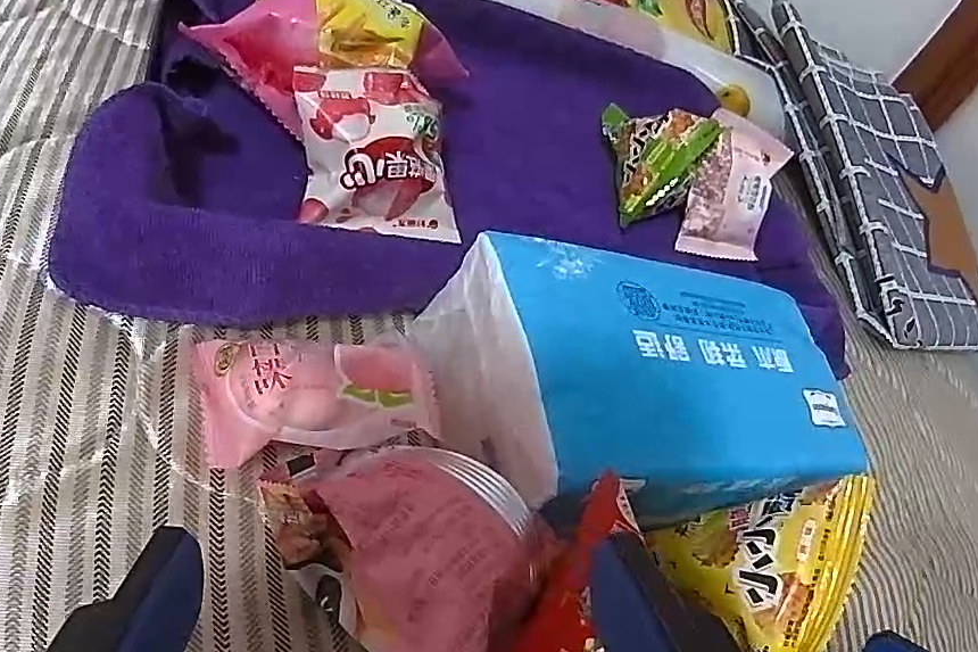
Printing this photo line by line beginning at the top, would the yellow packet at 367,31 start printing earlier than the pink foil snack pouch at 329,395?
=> yes
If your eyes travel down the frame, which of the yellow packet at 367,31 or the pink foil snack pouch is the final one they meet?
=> the pink foil snack pouch
